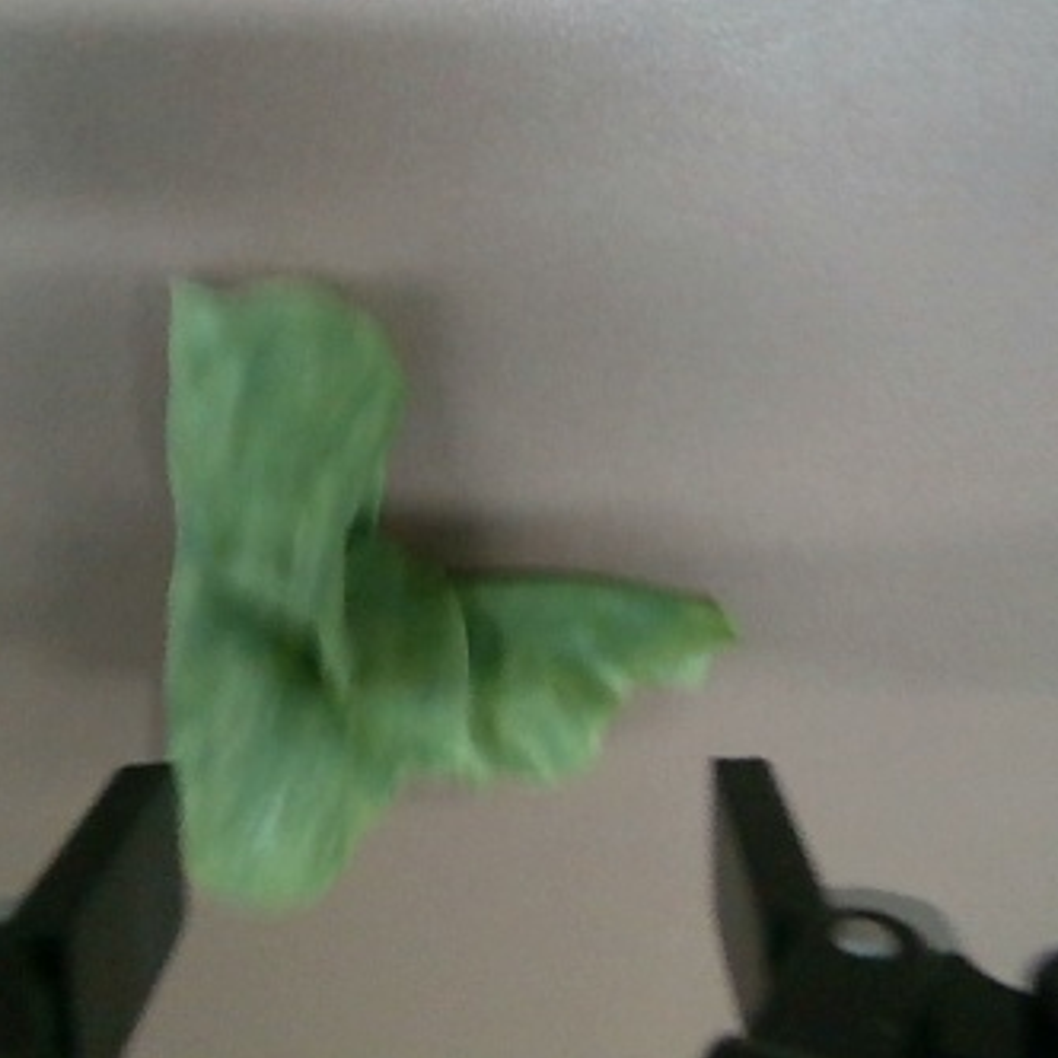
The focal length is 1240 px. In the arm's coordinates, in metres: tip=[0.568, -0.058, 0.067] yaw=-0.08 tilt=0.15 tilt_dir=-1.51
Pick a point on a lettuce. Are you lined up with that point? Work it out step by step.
Lettuce: at (333, 603)
Spot straight below the gripper: (456, 597)
Gap right in the picture ~ -0.021 m
Gap up in the picture ~ 0.004 m
Picture right, in the arm's axes = (cos(yaw), sin(yaw)) = (cos(-0.08), sin(-0.08)) = (0.997, -0.080)
Picture up, in the arm's axes = (-sin(yaw), cos(yaw)) = (0.080, 0.997)
Move = gap right * picture right + gap up * picture up = -0.021 * (0.997, -0.080) + 0.004 * (0.080, 0.997) = (-0.021, 0.006) m
Target = tip + move = (0.568, -0.058) + (-0.021, 0.006) = (0.547, -0.052) m
Length of the move = sqrt((-0.021)**2 + 0.006**2) = 0.022 m
Lined up (within 0.02 m)? 0.022 >= 0.02, so no
